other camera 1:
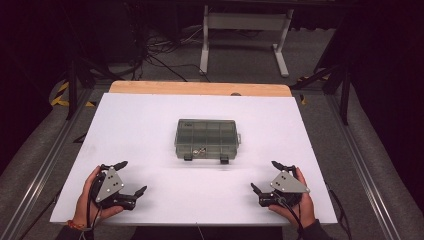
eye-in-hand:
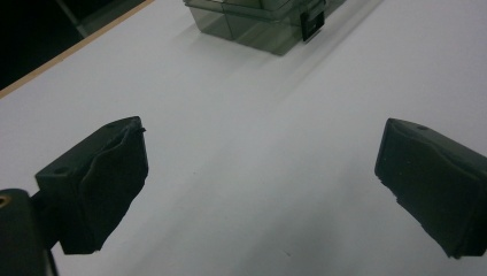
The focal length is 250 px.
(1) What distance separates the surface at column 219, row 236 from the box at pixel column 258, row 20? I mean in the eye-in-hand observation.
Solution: About 16.3cm
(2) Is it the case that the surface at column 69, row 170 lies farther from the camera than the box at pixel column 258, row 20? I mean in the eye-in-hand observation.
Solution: No
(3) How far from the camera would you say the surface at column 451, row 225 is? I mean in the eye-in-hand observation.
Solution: About 6.7cm
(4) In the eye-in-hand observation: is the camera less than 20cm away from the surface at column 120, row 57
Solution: No
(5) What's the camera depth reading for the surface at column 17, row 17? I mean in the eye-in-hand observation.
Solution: About 129.4cm
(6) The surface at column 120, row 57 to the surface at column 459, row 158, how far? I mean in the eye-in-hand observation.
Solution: About 33.7cm
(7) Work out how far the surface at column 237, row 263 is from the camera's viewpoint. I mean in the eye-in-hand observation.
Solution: About 12.0cm
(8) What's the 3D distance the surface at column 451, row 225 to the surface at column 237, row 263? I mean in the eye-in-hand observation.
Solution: About 8.8cm
